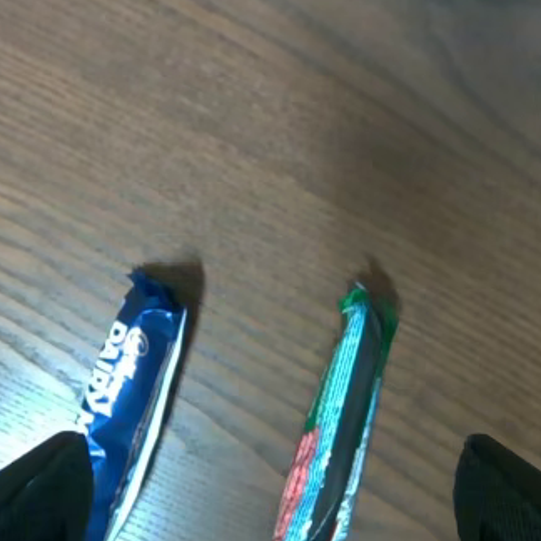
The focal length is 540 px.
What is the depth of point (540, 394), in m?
0.277
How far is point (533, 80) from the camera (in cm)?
28.0
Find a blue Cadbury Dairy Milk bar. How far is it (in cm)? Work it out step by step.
Position in the image: (129, 383)
Edges: (81, 412), (157, 434)
Size in the image = √((157 - 81)² + (434 - 412)²) = 79 px
Real size ≈ 3.6 cm
Depth = focal length · real size / size in the image = 540 · 3.6 / 79 = 24.6 cm
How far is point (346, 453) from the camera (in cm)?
24.1
